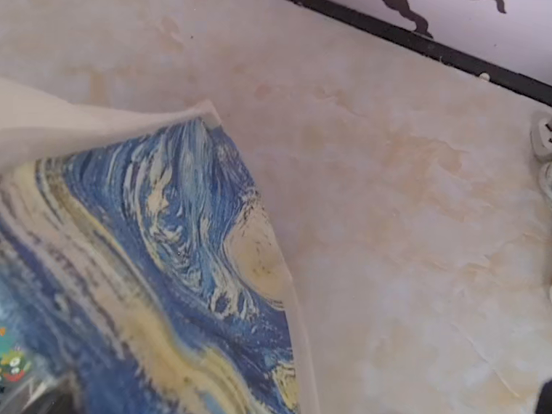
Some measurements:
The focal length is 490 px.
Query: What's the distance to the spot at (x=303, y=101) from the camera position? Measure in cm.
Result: roughly 51.4 cm
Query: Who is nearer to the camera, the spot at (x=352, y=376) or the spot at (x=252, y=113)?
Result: the spot at (x=352, y=376)
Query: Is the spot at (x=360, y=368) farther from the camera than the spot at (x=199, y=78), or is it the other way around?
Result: the spot at (x=199, y=78)
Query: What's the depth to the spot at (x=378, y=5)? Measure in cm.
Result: roughly 54.2 cm
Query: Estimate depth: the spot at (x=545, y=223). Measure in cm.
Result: roughly 45.8 cm
